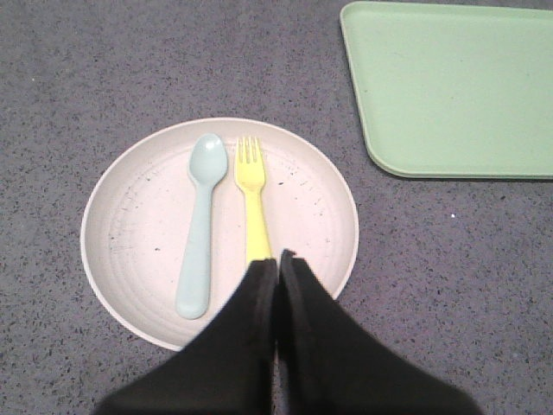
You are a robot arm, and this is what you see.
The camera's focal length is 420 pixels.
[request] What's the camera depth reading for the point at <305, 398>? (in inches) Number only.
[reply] 2.6
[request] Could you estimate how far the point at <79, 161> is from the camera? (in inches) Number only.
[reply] 14.3
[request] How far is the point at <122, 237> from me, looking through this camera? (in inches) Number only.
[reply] 12.6
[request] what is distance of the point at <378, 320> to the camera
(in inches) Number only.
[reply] 11.9
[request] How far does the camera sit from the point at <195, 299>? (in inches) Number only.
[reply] 11.5
